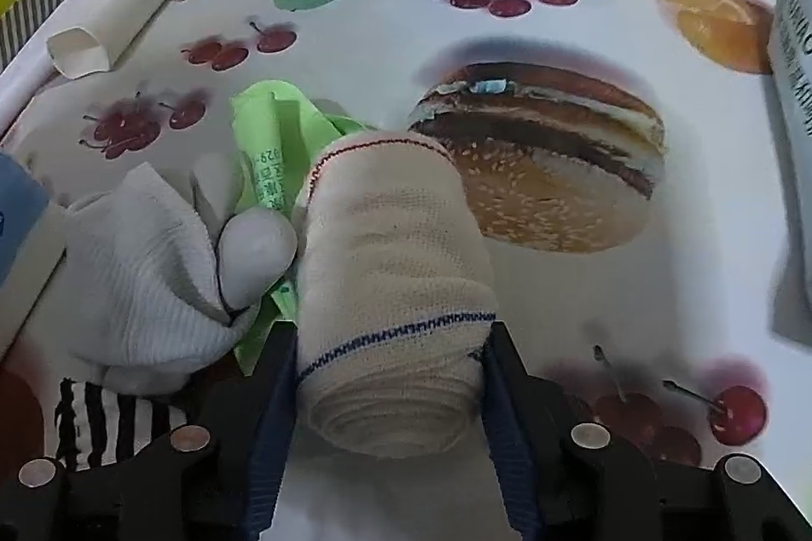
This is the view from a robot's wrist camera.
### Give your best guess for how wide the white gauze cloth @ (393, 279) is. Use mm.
approx. 43 millimetres

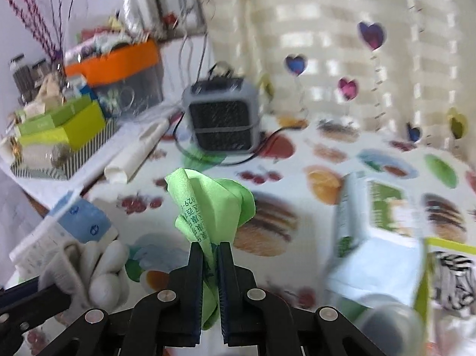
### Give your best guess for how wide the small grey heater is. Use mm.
approx. 111 millimetres

